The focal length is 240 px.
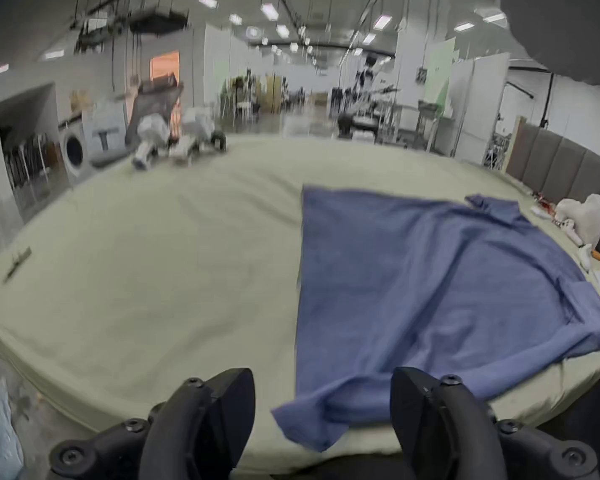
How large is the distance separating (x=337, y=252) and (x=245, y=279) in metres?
0.13

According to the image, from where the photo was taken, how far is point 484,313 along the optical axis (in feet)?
0.75

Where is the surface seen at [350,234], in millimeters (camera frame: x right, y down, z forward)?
(76, -9, 358)

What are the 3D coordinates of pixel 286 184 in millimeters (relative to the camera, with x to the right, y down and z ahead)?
(-31, -123, 526)

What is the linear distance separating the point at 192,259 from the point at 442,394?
30.9 centimetres

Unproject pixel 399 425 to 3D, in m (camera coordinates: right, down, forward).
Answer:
(0.043, 0.082, 0.077)

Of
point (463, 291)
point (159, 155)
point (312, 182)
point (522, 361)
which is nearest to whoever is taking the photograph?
point (522, 361)

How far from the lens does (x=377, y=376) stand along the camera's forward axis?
0.473ft

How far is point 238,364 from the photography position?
182 millimetres

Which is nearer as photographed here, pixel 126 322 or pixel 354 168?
pixel 126 322

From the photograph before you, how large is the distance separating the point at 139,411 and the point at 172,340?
0.251 ft

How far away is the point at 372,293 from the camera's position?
25.4cm

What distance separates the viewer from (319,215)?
0.40 metres

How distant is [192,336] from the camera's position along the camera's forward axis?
20.3 cm

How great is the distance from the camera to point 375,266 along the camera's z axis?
0.30 m

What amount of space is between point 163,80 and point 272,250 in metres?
2.21

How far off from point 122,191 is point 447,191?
90.2cm

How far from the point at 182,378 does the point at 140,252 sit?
227 mm

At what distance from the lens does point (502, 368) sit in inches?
6.12

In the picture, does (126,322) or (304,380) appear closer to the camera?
(304,380)

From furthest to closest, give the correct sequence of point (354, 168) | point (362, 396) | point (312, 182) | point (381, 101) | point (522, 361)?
point (381, 101) > point (354, 168) > point (312, 182) > point (522, 361) > point (362, 396)

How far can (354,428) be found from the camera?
0.451 feet

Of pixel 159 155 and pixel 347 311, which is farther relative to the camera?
pixel 159 155
